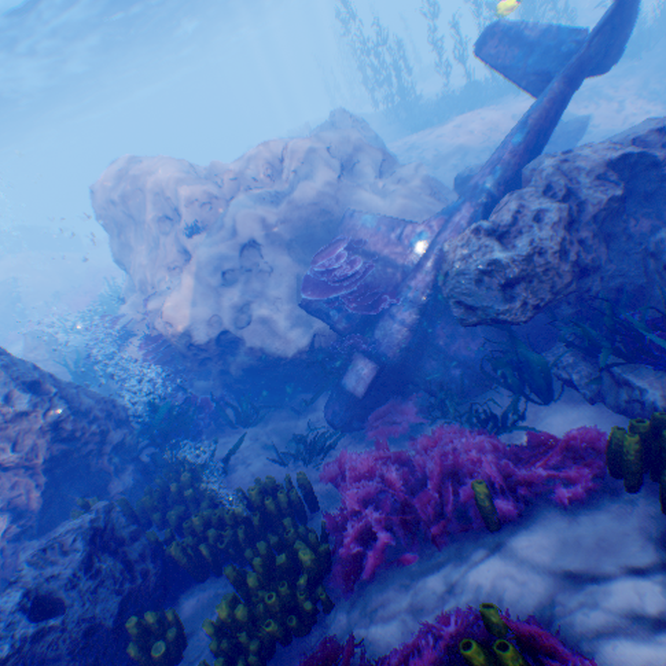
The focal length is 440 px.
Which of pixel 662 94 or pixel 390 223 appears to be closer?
pixel 390 223

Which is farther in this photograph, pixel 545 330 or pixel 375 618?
pixel 545 330

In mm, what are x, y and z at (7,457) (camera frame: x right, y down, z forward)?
(-5323, 2047, 7222)

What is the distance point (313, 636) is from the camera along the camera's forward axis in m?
4.44

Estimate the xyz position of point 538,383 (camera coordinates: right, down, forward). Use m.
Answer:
(3.22, 0.80, 6.86)

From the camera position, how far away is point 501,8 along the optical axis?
11.8 m

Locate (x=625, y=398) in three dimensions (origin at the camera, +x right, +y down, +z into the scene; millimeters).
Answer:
(3718, 838, 5564)

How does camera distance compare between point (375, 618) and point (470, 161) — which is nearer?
point (375, 618)

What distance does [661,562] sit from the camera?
330 centimetres

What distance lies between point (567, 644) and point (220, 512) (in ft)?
14.5

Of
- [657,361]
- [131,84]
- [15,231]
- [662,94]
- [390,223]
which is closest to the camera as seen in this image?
[657,361]

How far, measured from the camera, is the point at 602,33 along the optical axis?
8575 millimetres

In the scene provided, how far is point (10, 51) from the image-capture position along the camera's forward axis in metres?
23.1

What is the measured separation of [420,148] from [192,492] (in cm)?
1669

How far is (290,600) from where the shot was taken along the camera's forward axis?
4.62m

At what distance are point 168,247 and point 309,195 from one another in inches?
215

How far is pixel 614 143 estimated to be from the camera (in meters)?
6.79

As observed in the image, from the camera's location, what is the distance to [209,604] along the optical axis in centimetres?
547

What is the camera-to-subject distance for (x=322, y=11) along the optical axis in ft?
260

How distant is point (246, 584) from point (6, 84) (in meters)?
35.4

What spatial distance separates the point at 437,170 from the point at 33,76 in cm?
2871

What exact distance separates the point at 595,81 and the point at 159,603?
76.9 feet

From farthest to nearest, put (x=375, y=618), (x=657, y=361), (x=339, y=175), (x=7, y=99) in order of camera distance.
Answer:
(x=7, y=99), (x=339, y=175), (x=657, y=361), (x=375, y=618)
